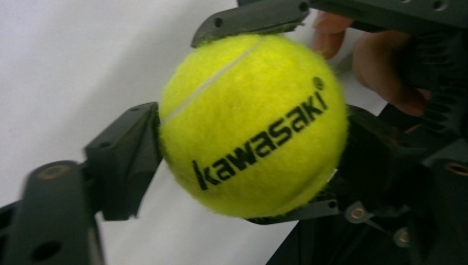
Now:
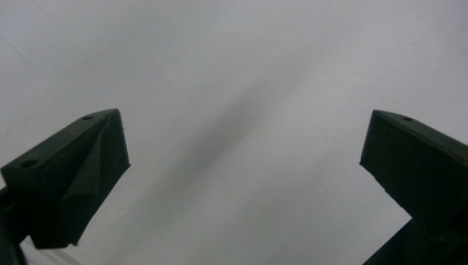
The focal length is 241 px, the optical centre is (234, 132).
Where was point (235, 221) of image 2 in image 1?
[148, 228]
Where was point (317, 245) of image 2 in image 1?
[238, 232]
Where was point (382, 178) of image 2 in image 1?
on the gripper
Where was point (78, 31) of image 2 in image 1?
out of view
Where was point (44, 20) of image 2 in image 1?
out of view
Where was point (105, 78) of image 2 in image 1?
out of view
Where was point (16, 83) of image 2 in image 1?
out of view
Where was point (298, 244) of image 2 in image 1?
[219, 235]
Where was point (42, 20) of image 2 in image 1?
out of view
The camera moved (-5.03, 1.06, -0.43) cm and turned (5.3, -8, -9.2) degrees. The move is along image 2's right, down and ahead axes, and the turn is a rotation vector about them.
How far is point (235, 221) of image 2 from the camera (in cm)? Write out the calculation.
Same point in image 1: (148, 228)
Lens distortion: small
With the camera's turn undone = (148, 228) rotated by (-5.3, 8, 9.2) degrees = (166, 237)
Shift in x = 166 - 235 = -69 px
Pixels from centre = 166 - 234 = -68 px
Depth = (focal length * move right - pixels from centre * move ahead) / shift = (241 * (-5.03) - (-68) * (-0.43)) / (-69) = (-1212.23 - 29.24) / (-69) = -1241.47 / (-69) = 18.0 cm
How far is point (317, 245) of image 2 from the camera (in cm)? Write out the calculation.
Same point in image 1: (238, 232)
Lens distortion: small
With the camera's turn undone = (238, 232) rotated by (-5.3, 8, 9.2) degrees = (254, 262)
Shift in x = 254 - 317 = -63 px
Pixels from centre = 254 - 234 = 20 px
Depth = (focal length * move right - pixels from centre * move ahead) / shift = (241 * (-5.03) - 20 * (-0.43)) / (-63) = (-1212.23 - (-8.6)) / (-63) = -1203.63 / (-63) = 19.1 cm
